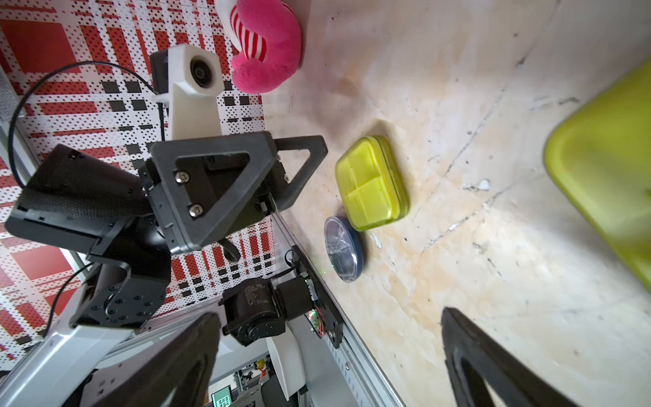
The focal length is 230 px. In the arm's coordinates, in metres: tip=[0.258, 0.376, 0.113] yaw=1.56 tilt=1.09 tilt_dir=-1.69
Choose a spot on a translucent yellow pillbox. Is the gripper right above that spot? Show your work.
Translucent yellow pillbox: at (369, 181)
Where the gripper would land: (478, 258)
Error right in the image ≈ -0.082 m
Error up in the image ≈ 0.027 m
Image right, in the arm's axes = (cos(yaw), sin(yaw)) = (cos(1.56), sin(1.56)) = (0.011, 1.000)
Image up, in the arm's axes = (-sin(yaw), cos(yaw)) = (-1.000, 0.011)
Move = error right · image right + error up · image up = -0.082 · (0.011, 1.000) + 0.027 · (-1.000, 0.011) = (-0.028, -0.082) m
Goal = tip + move = (0.258, 0.376) + (-0.028, -0.082) = (0.230, 0.294) m
Distance to move = √((-0.028)² + (-0.082)²) = 0.087 m
Lined up (within 0.02 m)? 0.087 ≥ 0.02, so no
